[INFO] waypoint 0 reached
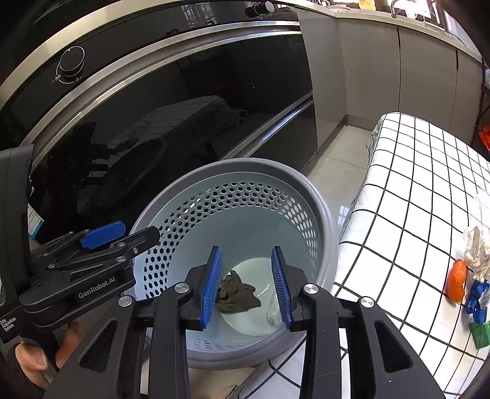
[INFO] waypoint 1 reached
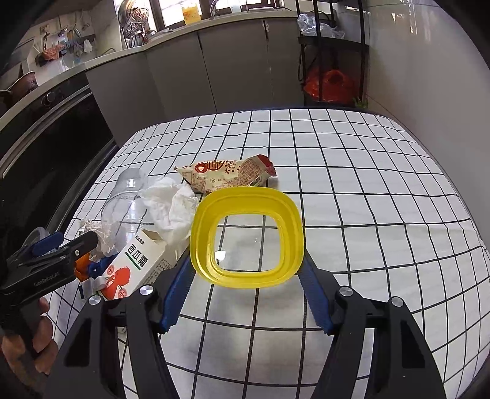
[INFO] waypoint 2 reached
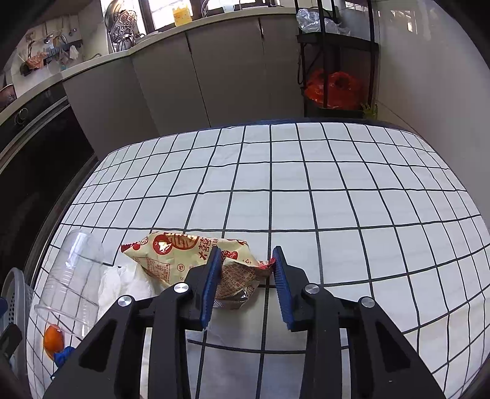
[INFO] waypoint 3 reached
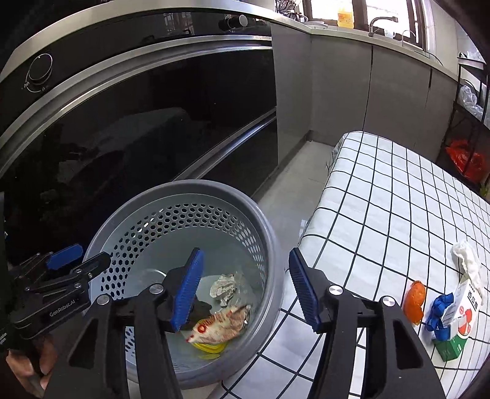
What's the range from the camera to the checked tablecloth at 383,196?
Depth: 9.4 inches.
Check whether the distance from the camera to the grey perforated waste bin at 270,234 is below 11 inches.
yes
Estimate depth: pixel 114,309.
2.4 inches or so.
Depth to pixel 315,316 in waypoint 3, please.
Roughly 2.6 inches.
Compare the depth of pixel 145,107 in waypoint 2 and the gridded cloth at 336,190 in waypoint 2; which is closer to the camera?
Closer: the gridded cloth at 336,190 in waypoint 2
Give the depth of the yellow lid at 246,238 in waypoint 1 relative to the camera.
Approximately 7.1 inches.
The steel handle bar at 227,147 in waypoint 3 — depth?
The steel handle bar at 227,147 in waypoint 3 sits about 21.2 inches away.
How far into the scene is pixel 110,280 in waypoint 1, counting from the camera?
5.4 inches from the camera.
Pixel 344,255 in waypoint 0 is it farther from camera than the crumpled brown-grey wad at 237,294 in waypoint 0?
no
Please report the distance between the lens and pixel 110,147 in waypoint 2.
Maybe 26.2 inches.
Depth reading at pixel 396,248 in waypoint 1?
5.6 inches.
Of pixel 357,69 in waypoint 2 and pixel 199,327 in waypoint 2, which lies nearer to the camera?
Pixel 199,327 in waypoint 2 is closer.
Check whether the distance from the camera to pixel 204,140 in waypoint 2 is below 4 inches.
no
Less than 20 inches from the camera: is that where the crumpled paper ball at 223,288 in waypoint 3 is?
yes
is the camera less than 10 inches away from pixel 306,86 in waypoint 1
no
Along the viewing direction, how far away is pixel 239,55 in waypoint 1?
30.2 inches or so.
